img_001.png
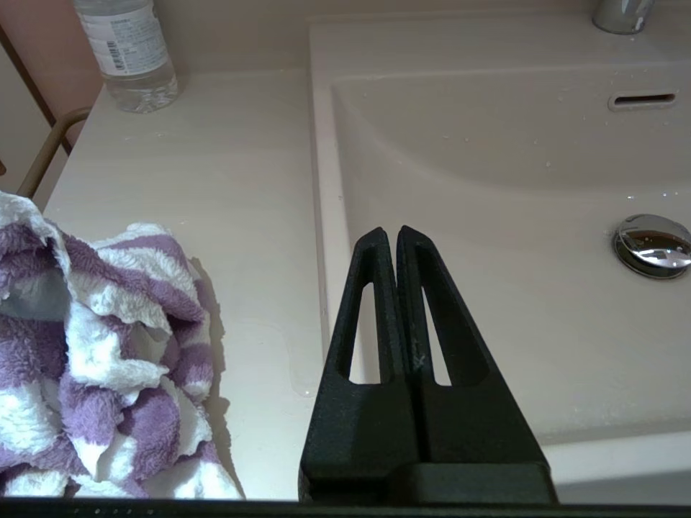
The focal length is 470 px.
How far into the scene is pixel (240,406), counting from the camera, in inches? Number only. 11.1
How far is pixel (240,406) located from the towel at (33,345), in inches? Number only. 5.1
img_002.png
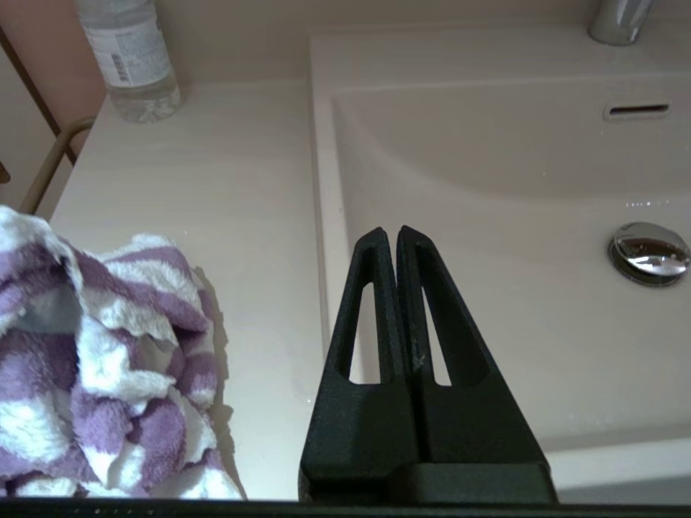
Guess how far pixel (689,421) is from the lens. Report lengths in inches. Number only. 12.7
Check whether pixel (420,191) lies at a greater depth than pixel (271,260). Yes.
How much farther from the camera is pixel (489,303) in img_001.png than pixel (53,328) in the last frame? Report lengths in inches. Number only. 7.0
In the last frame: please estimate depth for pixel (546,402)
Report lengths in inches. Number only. 13.0
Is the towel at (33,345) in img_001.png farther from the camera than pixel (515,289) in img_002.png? No.
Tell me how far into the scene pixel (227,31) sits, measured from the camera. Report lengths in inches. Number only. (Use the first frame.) 20.0
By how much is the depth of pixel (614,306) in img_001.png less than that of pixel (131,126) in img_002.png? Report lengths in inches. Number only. 4.8
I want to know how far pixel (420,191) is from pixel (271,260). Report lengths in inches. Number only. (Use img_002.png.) 7.1
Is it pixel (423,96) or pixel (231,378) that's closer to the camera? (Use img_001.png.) pixel (231,378)
